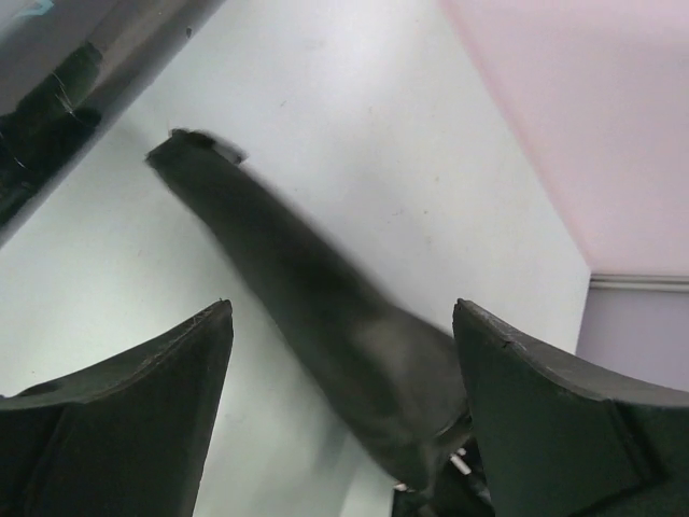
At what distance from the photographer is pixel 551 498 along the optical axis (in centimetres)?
8.0

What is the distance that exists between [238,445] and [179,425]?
281 mm

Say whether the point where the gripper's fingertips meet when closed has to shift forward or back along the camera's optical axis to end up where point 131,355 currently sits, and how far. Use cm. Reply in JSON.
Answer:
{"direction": "back", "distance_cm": 5.4}

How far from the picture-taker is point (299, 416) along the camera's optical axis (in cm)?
39.3

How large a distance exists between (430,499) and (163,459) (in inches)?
15.72

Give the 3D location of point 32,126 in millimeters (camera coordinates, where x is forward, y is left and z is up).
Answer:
(217, 164, 67)

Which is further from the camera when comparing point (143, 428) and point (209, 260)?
point (209, 260)

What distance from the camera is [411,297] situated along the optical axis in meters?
0.508

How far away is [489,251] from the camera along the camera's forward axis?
0.636 meters

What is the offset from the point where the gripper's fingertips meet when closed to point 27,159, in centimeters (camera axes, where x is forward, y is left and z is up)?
(7.4, 17.0, 6.9)

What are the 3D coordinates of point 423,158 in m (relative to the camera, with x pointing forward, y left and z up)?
(0.526, -0.094, 0.122)

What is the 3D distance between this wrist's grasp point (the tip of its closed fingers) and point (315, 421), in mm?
296

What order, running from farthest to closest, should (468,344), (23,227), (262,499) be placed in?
(262,499), (23,227), (468,344)

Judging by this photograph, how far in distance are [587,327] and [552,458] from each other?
3.320 ft

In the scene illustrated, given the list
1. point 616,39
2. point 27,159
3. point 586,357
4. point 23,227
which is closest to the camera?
point 27,159

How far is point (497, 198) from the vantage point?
65.6cm

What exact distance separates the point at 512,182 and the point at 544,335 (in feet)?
0.973

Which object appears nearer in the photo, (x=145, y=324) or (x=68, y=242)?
(x=68, y=242)

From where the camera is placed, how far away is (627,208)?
74.9cm

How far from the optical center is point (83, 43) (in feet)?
0.744

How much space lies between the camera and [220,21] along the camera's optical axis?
0.341 meters

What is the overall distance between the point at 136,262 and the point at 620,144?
68.5 cm

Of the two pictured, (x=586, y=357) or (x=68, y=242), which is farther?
(x=586, y=357)

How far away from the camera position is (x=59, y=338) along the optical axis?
0.877ft

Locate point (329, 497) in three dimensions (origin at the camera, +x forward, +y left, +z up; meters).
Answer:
(0.419, 0.019, -0.243)

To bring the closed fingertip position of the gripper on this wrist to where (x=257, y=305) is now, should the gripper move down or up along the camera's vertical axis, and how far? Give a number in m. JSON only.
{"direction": "down", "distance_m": 0.025}
